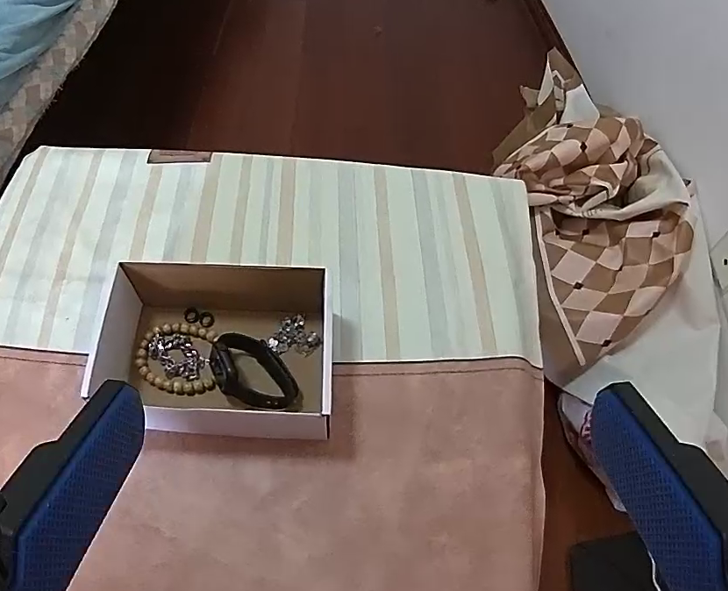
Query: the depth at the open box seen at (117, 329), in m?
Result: 0.407 meters
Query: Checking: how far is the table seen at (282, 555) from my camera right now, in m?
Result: 0.372 meters
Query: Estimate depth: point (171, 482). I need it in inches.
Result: 15.5 inches
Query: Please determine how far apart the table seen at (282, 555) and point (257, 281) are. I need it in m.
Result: 0.217 meters
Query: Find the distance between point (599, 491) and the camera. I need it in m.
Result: 0.815 meters
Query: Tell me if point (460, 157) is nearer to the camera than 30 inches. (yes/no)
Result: no
